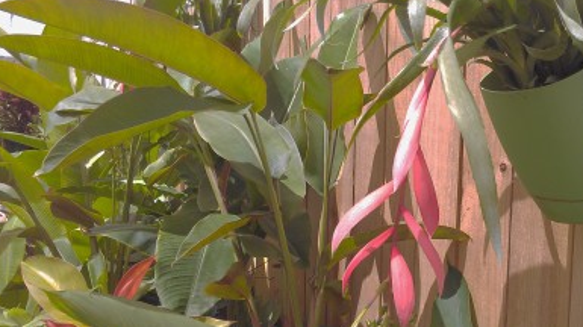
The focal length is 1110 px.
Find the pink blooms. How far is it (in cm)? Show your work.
Position in the image: (424, 203)
Edge pixels: (400, 324), (430, 67)
Span in the image = √((430 − 400)² + (324 − 67)²) = 259 px
Real span ≈ 26.0 cm
Distance = focal length × real span / span in the image = 1110 × 26.0 / 259 = 111.4 cm
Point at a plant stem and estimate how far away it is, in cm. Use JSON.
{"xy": [282, 233], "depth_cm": 166.8}
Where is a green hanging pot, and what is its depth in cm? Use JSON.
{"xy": [571, 140], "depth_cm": 114.6}
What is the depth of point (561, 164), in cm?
116.8
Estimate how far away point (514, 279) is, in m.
1.492
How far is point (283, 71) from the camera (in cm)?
180.5
